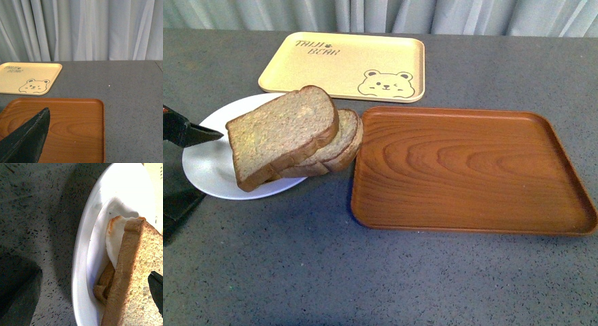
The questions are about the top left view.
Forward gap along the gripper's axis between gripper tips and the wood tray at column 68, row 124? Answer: The along-axis distance from the fingertips to the wood tray at column 68, row 124 works out to 0.192 m.
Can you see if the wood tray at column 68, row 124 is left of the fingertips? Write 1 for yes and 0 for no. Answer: 1
